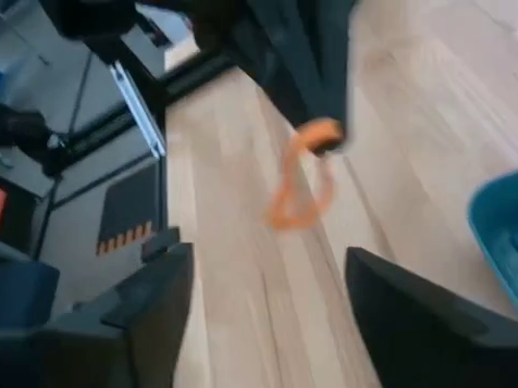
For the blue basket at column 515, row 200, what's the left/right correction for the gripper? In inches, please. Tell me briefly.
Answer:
About 6.8 in right, I think.
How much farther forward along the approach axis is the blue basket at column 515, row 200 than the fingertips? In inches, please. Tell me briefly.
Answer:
It's 4.8 in.
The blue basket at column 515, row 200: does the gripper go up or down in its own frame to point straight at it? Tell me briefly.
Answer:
It's down in the gripper's frame.
